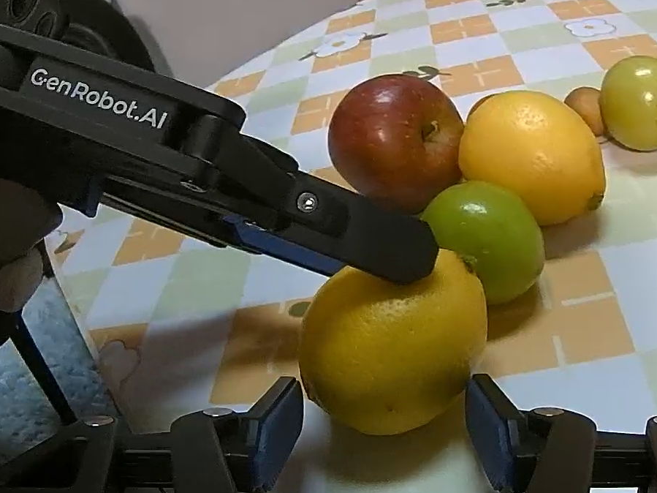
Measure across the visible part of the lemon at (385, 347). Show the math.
Actual size ≈ 5.6 cm
Opposite edges: (299, 364), (487, 329)
Apparent size = √((487 − 299)² + (364 − 329)²) = 191 px
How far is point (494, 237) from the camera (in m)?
0.184
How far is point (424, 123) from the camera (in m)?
0.232
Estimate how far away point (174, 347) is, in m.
0.246
